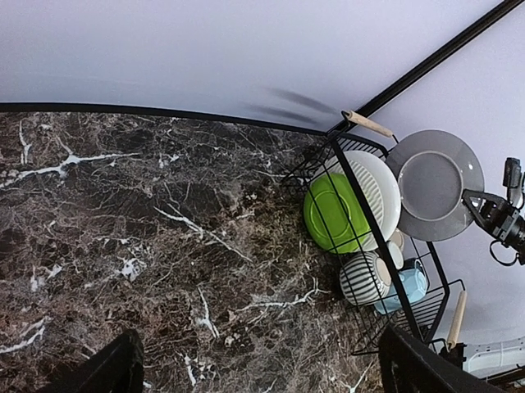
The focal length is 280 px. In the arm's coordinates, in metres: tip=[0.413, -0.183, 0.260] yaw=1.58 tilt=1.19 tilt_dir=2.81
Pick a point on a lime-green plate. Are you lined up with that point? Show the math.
Lime-green plate: at (336, 210)
Where the gripper would land if it went straight down: (119, 356)
Error right in the image ~ 0.293 m
Error up in the image ~ 0.260 m
Image right, in the arm's axes = (cos(yaw), sin(yaw)) = (cos(1.58), sin(1.58)) = (-0.009, 1.000)
Image up, in the arm's axes = (-sin(yaw), cos(yaw)) = (-1.000, -0.009)
Move = error right * image right + error up * image up = 0.293 * (-0.009, 1.000) + 0.260 * (-1.000, -0.009) = (-0.263, 0.291) m
Goal = tip + move = (0.413, -0.183) + (-0.263, 0.291) = (0.150, 0.108) m
Distance to move = sqrt((-0.263)**2 + 0.291**2) = 0.392 m
Lined up (within 0.02 m)? 0.392 >= 0.02, so no
